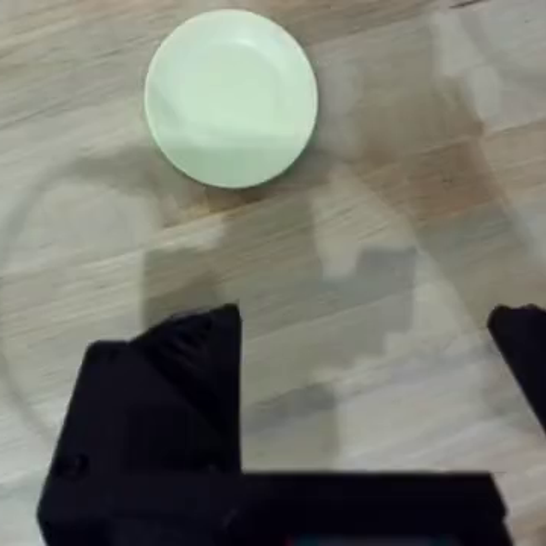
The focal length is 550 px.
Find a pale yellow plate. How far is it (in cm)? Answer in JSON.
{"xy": [231, 84], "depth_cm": 36.8}
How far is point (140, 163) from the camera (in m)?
0.372
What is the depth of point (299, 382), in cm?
40.1
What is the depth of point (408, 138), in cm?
38.8
